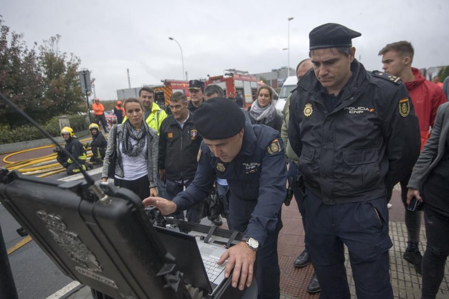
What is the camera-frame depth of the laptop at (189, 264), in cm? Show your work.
Edges: (168, 228), (210, 294)
True size across the line of sight ≈ 31.4 cm
Apparent size = √((210 - 168)² + (294 - 228)²) = 78 px
Focal length ≈ 270 px
Distance from the camera = focal length · true size / apparent size = 270 · 31.4 / 78 = 108.7 cm
